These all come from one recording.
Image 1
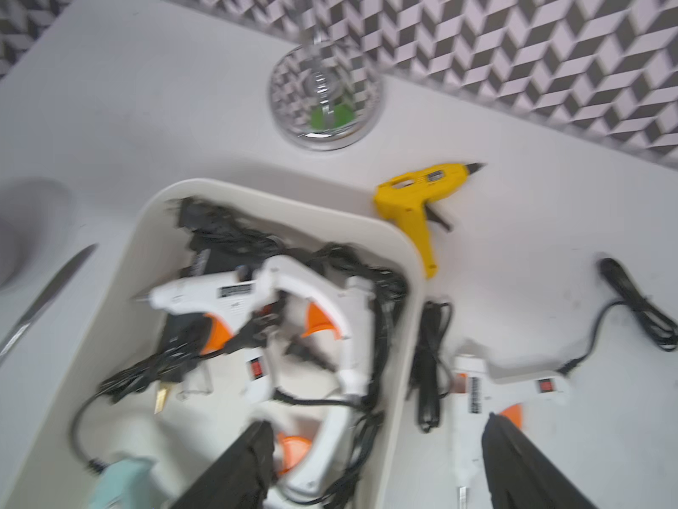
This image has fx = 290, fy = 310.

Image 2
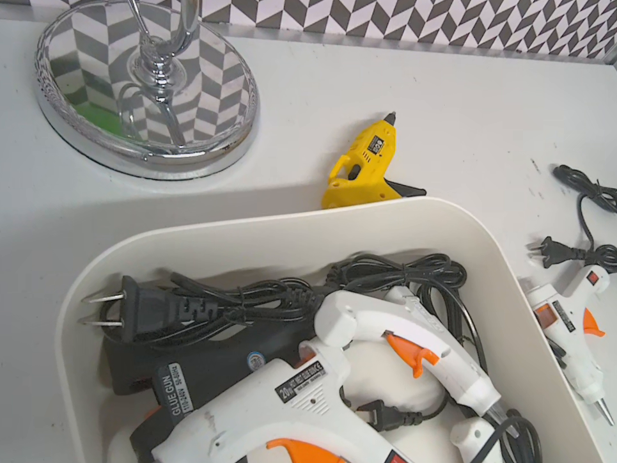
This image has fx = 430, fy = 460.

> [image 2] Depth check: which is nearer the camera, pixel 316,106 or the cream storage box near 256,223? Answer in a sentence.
The cream storage box near 256,223 is closer to the camera.
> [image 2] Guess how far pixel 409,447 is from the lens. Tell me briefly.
28.1cm, roughly.
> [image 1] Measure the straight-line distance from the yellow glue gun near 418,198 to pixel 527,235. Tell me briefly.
Best guess: 13.6cm.
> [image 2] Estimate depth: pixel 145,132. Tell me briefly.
33.5cm, roughly.
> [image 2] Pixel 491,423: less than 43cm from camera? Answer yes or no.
Yes.
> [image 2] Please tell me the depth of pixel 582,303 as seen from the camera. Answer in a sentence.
It's 37.8cm away.
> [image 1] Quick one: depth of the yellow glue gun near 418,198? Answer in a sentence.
It's 31.9cm away.
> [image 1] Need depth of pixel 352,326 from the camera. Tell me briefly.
Looks like 24.9cm.
